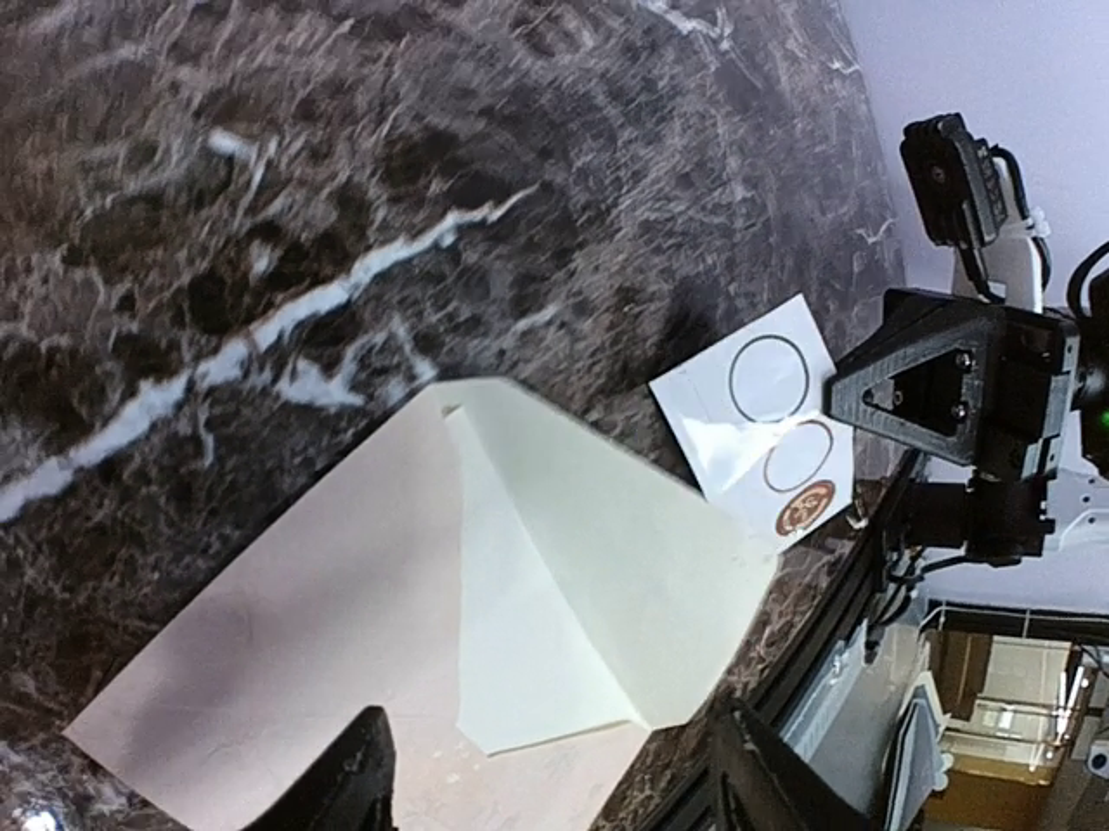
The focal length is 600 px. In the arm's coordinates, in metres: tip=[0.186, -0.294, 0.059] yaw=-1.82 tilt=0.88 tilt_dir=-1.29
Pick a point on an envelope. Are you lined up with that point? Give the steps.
Envelope: pixel (494, 579)
Going straight down, the gripper lands at: (393, 650)
Error right in the image ≈ 0.031 m
Error up in the image ≈ 0.011 m
Image right, in the arm's axes = (cos(yaw), sin(yaw)) = (cos(-1.82), sin(-1.82)) = (-0.247, -0.969)
Image up, in the arm's axes = (-sin(yaw), cos(yaw)) = (0.969, -0.247)
Move = error right × image right + error up × image up = 0.031 × (-0.247, -0.969) + 0.011 × (0.969, -0.247) = (0.003, -0.033) m
New position = tip + move = (0.186, -0.294) + (0.003, -0.033) = (0.189, -0.327) m
Length of the move = √(0.003² + (-0.033)²) = 0.033 m
Lined up (within 0.02 m)? 0.033 ≥ 0.02, so no
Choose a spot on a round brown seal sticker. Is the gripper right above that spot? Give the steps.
Round brown seal sticker: pixel (810, 502)
Going straight down, the gripper lands at: (393, 650)
Error right in the image ≈ 0.176 m
Error up in the image ≈ 0.013 m
Image right, in the arm's axes = (cos(yaw), sin(yaw)) = (cos(-1.82), sin(-1.82)) = (-0.247, -0.969)
Image up, in the arm's axes = (-sin(yaw), cos(yaw)) = (0.969, -0.247)
Move = error right × image right + error up × image up = 0.176 × (-0.247, -0.969) + 0.013 × (0.969, -0.247) = (-0.031, -0.174) m
New position = tip + move = (0.186, -0.294) + (-0.031, -0.174) = (0.155, -0.468) m
Length of the move = √((-0.031)² + (-0.174)²) = 0.177 m
Lined up (within 0.02 m)? 0.177 ≥ 0.02, so no
